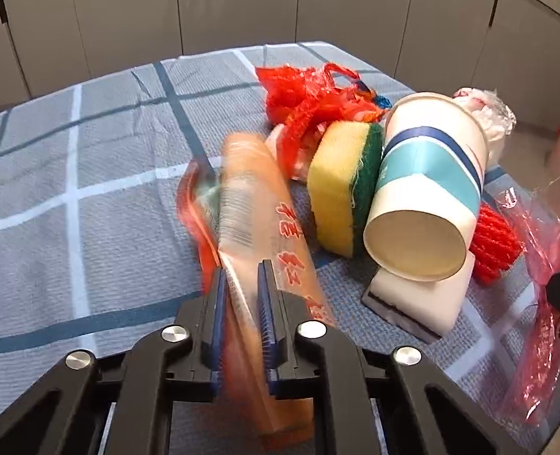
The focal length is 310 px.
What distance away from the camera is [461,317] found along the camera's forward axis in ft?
0.549

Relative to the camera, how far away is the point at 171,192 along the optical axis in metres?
0.208

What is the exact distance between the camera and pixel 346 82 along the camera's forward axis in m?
0.316

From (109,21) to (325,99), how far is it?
115.5 cm

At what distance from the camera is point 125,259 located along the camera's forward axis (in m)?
0.172

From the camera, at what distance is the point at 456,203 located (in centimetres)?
12.2

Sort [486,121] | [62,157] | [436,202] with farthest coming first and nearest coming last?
[62,157] → [486,121] → [436,202]

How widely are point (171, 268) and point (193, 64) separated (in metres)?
0.275

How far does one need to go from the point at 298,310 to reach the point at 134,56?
1262 millimetres

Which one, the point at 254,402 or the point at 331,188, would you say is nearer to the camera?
the point at 254,402

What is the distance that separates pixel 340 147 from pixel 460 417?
128mm

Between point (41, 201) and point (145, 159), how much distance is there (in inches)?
3.63

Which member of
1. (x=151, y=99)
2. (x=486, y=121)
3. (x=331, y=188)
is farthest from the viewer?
(x=151, y=99)

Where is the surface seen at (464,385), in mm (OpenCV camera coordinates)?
(108, 92, 140)

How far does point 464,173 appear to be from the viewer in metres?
0.131

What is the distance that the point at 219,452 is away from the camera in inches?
4.53

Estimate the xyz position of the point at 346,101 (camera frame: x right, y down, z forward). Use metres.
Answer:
(0.043, -0.076, 0.180)

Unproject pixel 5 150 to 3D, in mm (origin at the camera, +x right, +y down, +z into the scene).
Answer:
(-278, -72, 222)

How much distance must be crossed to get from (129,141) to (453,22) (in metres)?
1.287

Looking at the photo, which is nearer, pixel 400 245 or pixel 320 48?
pixel 400 245

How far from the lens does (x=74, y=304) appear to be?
148mm

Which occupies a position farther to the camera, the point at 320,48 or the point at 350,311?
the point at 320,48

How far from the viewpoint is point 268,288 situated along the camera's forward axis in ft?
0.346
